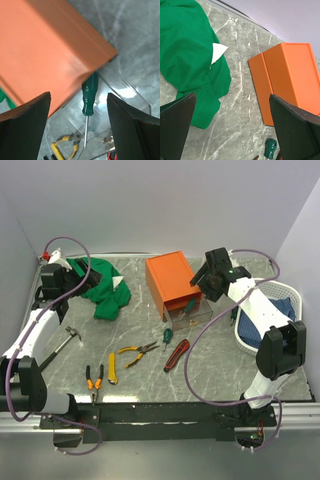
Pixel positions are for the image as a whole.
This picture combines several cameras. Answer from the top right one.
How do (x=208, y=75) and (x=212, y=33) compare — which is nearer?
(x=208, y=75)

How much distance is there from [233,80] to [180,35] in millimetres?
198

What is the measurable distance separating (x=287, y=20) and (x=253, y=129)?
1.441 ft

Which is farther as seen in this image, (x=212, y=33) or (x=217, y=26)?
(x=217, y=26)

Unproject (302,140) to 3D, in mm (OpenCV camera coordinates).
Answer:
(36, 34, 74)

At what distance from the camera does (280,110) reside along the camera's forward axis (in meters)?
0.112

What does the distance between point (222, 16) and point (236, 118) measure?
332mm

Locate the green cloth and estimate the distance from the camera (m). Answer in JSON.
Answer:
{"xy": [174, 50], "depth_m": 0.280}

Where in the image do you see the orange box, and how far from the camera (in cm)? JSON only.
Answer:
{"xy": [291, 76], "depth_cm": 34.0}

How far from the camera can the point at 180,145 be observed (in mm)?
109

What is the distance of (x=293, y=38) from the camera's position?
629 mm

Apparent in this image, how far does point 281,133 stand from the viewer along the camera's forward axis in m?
0.108

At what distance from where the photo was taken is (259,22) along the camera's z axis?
21.88 inches

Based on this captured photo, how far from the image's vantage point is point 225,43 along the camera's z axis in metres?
0.421

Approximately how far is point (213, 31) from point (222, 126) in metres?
0.278

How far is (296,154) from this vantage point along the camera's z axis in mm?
83

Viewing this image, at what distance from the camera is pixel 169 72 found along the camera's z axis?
0.940 feet

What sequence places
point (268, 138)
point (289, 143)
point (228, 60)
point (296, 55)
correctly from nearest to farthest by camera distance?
point (289, 143) < point (296, 55) < point (228, 60) < point (268, 138)

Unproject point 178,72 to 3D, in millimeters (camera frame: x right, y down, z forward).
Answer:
(-140, -16, 291)
